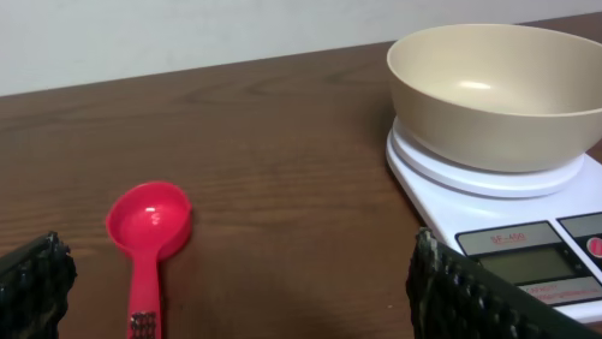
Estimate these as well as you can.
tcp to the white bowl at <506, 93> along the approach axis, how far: 26.9 centimeters.
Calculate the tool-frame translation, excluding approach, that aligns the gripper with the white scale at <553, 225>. Right by 21.2 centimeters / down by 10.7 centimeters.
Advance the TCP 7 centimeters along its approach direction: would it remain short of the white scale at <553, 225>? Yes.
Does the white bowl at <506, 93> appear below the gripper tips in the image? No.
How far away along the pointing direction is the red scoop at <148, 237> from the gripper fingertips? 16.7 centimeters.
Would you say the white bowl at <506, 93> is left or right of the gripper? Right.
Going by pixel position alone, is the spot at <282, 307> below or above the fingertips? Below.
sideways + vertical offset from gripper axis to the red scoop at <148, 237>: Left by 7.6 centimeters / down by 14.6 centimeters.
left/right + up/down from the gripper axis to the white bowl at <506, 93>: Right by 24.6 centimeters / down by 6.3 centimeters.
